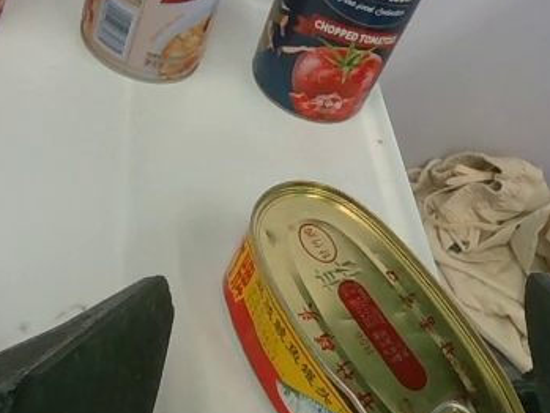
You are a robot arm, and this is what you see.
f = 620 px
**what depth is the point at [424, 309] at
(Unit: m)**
0.245m

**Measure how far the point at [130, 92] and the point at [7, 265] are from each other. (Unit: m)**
0.118m

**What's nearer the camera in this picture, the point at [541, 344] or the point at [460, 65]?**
The point at [541, 344]

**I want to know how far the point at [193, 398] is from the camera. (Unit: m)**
0.234m

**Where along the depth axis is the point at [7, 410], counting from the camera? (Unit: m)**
0.083m

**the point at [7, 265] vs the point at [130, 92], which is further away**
The point at [130, 92]

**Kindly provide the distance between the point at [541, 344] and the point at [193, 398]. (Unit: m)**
0.144m

